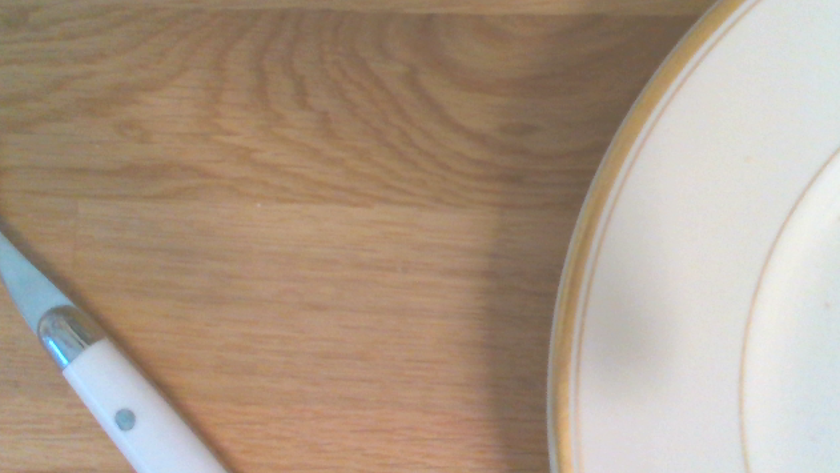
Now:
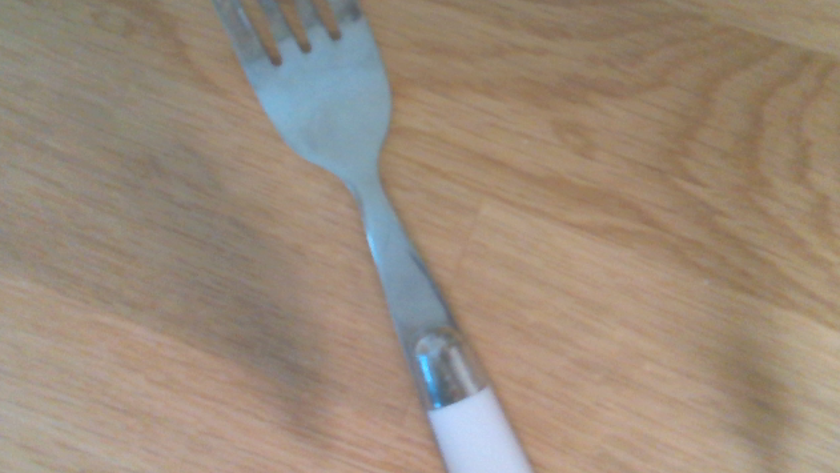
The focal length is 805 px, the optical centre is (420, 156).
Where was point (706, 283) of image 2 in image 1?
[260, 205]
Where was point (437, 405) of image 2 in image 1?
[65, 366]
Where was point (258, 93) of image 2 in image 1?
out of view
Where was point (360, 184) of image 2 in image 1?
out of view
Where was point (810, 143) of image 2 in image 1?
[304, 76]
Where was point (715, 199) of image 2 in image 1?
[248, 141]
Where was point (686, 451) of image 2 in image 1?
[281, 336]
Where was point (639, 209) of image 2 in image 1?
[195, 168]
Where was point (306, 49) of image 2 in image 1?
out of view
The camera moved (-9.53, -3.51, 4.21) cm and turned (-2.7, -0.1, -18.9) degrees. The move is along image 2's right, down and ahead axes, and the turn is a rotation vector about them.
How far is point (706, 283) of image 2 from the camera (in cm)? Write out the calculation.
Match in image 1: (260, 205)
Lens distortion: small
Without the rotation = (260, 205) rotated by (2.7, 0.1, 18.9) degrees = (260, 114)
Disparity in x = 260 − 706 = -446 px
Pixels from centre = 260 − 420 = -160 px
Depth = (focal length × move right − pixels from centre × move ahead) ÷ disparity = (805 × (-9.53) − (-160) × 4.21) ÷ (-446) = (-7671.65 − (-673.6)) ÷ (-446) = -6998.05 ÷ (-446) = 15.7 cm
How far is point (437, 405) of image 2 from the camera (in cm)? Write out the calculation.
Match in image 1: (65, 366)
Lens distortion: small
Without the rotation = (65, 366) rotated by (2.7, 0.1, 18.9) degrees = (27, 202)
Disparity in x = 27 − 437 = -410 px
Pixels from centre = 27 − 420 = -393 px
Depth = (focal length × move right − pixels from centre × move ahead) ÷ disparity = (805 × (-9.53) − (-393) × 4.21) ÷ (-410) = (-7671.65 − (-1654.53)) ÷ (-410) = -6017.12 ÷ (-410) = 14.7 cm
